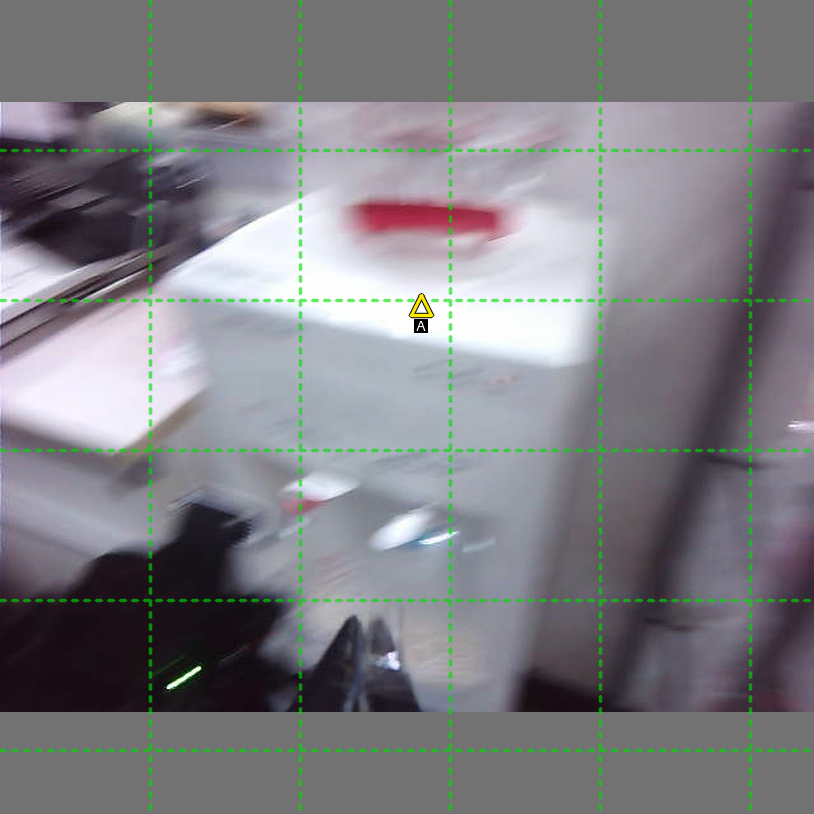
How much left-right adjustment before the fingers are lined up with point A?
0.7 centimetres to the right
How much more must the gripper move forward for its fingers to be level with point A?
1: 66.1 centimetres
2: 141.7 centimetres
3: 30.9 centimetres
3
